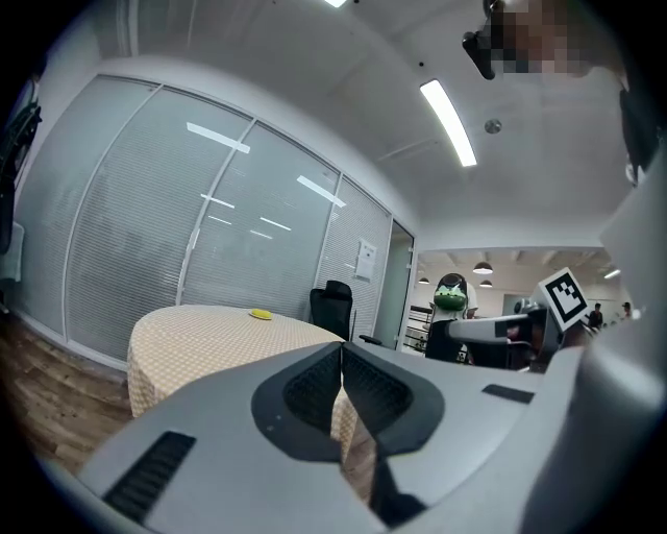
In the depth comparison of the spot at x=326, y=326 and the spot at x=387, y=284, the closer one is the spot at x=326, y=326.
Depth-wise, of the spot at x=293, y=236 and the spot at x=440, y=252, the nearer is the spot at x=293, y=236.
From where the picture was taken, the spot at x=384, y=153 is about 2.2 metres away.
Looking through the camera, the spot at x=282, y=272 is about 1.3 metres away.
The distance from the spot at x=293, y=236 to the spot at x=440, y=252 is 2.7 metres.
